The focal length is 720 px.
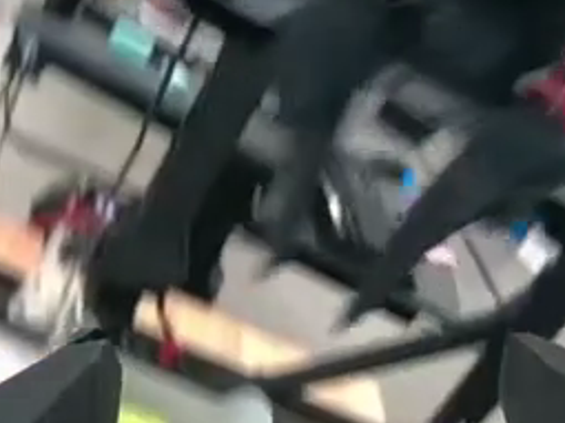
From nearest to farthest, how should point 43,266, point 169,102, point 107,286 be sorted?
point 107,286 → point 43,266 → point 169,102

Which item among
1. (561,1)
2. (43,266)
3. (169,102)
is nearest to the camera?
(561,1)

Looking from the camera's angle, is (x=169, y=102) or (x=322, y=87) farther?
(x=169, y=102)

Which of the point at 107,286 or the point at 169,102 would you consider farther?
the point at 169,102

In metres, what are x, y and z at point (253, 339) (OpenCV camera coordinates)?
(-0.035, 0.152, 0.843)

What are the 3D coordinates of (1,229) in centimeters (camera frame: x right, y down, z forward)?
(-31.1, 2.0, 77.7)

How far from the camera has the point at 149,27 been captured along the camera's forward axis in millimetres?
1121

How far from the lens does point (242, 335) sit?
83.6 centimetres

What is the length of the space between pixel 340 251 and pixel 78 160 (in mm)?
1917

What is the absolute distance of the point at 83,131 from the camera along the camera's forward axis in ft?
9.691

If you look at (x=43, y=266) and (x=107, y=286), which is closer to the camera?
(x=107, y=286)

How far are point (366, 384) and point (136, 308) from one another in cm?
31.7

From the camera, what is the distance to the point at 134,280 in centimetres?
61.9

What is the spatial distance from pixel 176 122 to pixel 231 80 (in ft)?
1.558

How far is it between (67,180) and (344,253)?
3.343ft

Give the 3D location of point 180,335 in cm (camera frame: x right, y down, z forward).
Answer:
(-11.1, 13.5, 77.2)

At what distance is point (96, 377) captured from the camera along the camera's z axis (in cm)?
9.1

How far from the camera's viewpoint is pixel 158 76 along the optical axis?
103.3cm

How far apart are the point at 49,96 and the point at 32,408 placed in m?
3.207

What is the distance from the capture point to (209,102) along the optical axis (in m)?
0.545

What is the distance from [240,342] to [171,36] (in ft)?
1.782

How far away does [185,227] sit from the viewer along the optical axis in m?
0.601

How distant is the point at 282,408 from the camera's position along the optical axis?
73.3 centimetres
